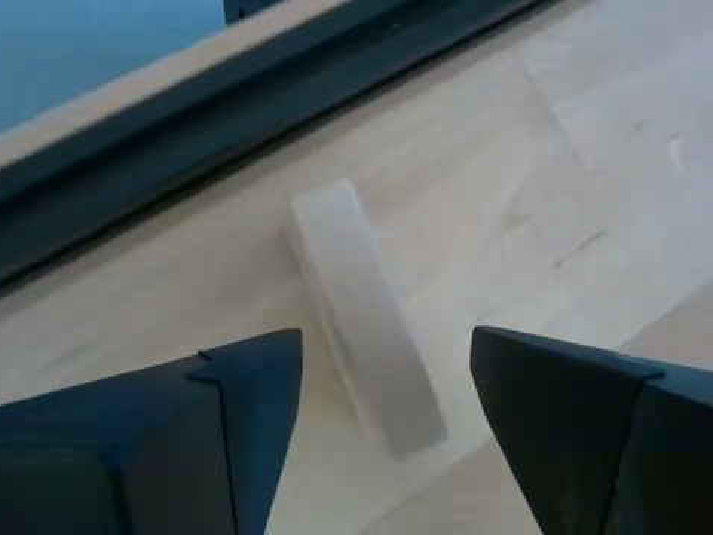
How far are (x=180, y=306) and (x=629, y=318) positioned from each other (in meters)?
0.13

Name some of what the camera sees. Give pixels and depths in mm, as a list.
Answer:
- pale tan block [364, 318]: 125 mm

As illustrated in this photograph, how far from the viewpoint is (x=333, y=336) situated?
0.13 m

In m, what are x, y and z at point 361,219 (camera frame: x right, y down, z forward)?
(0.001, -0.013, 0.131)

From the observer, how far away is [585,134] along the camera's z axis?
155 mm

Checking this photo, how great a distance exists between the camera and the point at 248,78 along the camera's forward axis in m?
0.12

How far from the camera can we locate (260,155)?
13.1 centimetres

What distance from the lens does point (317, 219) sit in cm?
12.9

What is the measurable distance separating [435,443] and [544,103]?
10.8 cm

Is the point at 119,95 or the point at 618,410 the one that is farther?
the point at 119,95

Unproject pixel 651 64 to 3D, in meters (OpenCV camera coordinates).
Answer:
(0.098, -0.068, 0.163)

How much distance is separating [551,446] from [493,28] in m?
0.12

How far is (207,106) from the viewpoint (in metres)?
0.12

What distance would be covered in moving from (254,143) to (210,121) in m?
0.01

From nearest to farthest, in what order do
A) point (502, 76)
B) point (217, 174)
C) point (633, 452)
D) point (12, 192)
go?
point (633, 452) < point (12, 192) < point (217, 174) < point (502, 76)

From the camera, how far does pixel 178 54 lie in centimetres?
11.7

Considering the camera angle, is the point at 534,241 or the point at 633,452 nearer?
the point at 633,452

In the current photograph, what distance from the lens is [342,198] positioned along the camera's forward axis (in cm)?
13.2
